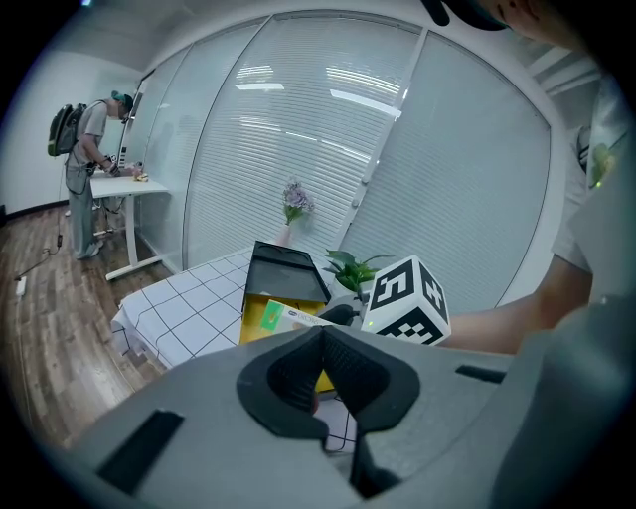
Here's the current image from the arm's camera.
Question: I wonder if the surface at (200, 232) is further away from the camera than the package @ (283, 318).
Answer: Yes

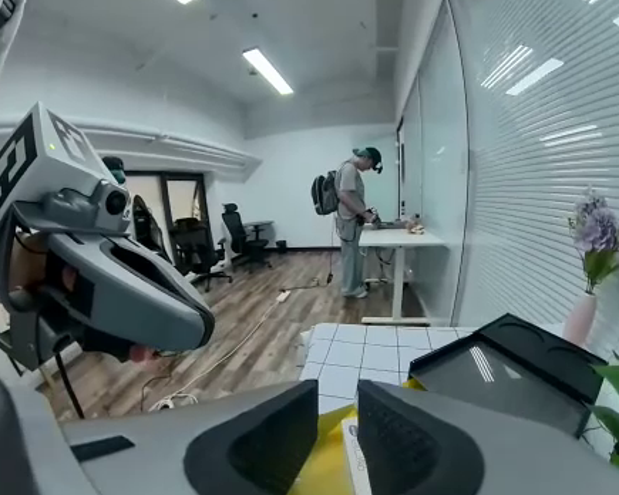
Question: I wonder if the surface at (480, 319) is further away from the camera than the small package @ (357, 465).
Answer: Yes

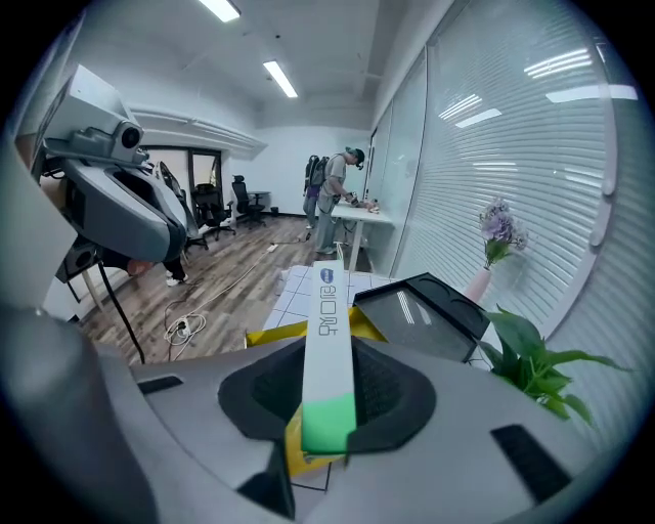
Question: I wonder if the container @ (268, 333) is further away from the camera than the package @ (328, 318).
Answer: Yes

